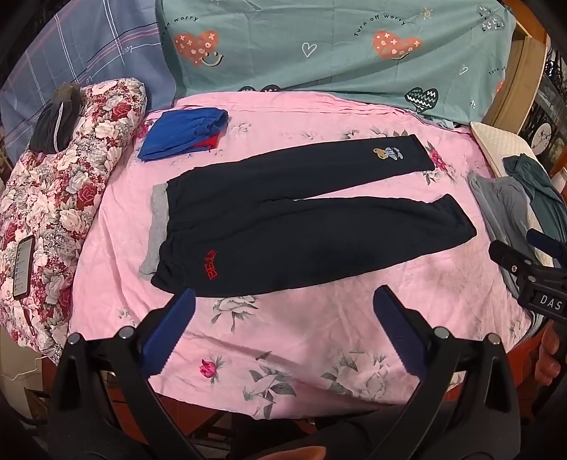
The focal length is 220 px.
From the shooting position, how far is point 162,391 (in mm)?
209

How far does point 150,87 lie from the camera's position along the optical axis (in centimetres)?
51.3

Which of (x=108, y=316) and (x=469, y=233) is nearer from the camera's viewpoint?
(x=108, y=316)

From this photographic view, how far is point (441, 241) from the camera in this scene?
13.63 inches

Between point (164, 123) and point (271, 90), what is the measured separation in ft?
1.073

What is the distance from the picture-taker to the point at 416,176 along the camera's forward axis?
1.480 feet

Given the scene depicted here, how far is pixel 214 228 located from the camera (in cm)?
35.8

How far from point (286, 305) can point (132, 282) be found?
0.274m

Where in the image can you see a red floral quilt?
(53, 198)

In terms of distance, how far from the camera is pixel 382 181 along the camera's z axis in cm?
44.0

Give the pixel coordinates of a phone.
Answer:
(23,267)

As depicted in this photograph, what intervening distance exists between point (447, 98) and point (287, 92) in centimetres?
59.4

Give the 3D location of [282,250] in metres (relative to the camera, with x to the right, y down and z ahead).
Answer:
(0.000, 0.040, 0.338)

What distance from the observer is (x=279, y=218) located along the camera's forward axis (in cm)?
36.6

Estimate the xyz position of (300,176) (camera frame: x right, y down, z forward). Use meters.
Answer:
(0.034, -0.094, 0.416)

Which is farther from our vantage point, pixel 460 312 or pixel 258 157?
pixel 258 157

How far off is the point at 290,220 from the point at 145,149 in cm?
40.9

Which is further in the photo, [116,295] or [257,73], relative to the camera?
[257,73]

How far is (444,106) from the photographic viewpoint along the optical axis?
0.545 m

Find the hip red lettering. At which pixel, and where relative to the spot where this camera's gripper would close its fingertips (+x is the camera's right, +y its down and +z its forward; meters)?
(212, 268), offset (-0.108, 0.032, 0.186)

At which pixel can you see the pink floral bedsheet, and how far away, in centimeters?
[319, 340], 26.8 centimeters
